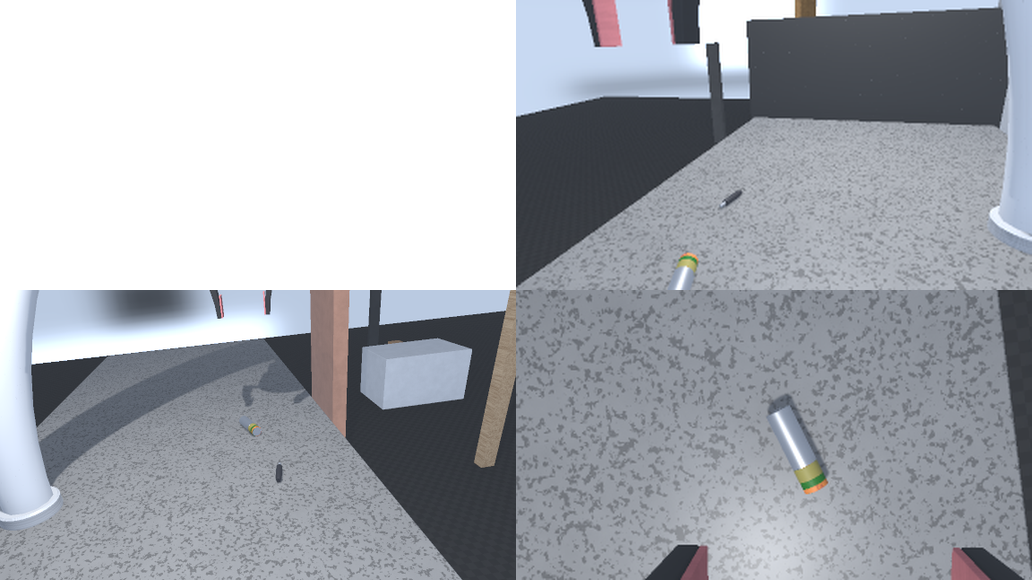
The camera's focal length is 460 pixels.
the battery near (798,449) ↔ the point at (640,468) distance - 5.3 in.
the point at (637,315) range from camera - 14.6 in.
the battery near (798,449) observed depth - 14.0 in.
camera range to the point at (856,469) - 14.8 in.
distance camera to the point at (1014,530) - 14.7 in.
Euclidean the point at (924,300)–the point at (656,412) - 9.2 in.
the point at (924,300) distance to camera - 14.1 in.
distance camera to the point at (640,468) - 15.1 in.
